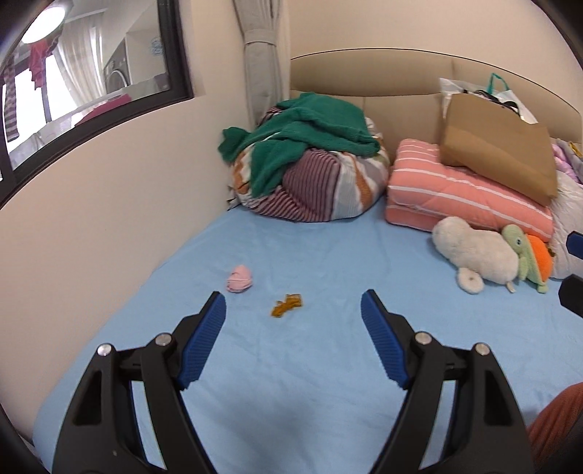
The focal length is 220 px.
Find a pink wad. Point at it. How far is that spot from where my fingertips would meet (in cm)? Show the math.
Where the fingertips would meet: at (292, 295), depth ≈ 13.1 cm
Pink wad: at (239, 280), depth ≈ 52.5 cm
Ahead = object depth − fingertip depth = 52.5 − 13.1 = 39.4 cm
Right of the fingertips ≈ -12.9 cm
Down from the fingertips ≈ 7.1 cm
Distance = √(ahead² + right² + down²) = √(39.4² + (-12.9)² + 7.1²) = 42.1 cm
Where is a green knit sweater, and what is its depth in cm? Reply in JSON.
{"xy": [316, 120], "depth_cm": 66.3}
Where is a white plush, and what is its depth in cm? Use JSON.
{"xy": [480, 254], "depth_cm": 40.3}
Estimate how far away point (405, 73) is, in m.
0.712
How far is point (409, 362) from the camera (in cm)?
6.4
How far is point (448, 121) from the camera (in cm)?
50.3
